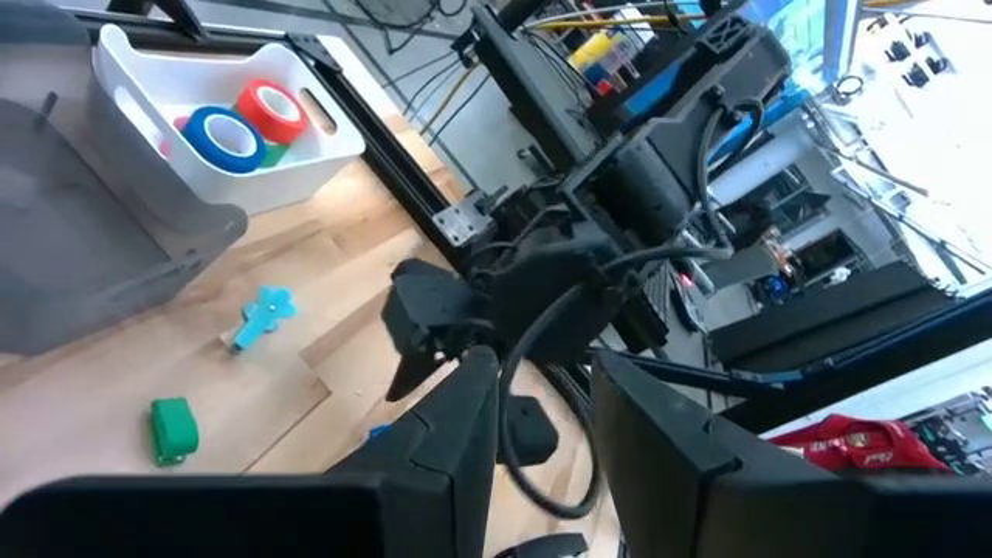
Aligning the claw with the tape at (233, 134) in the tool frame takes 10 in to the left and 1 in up.
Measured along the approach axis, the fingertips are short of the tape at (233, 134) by 14 in.
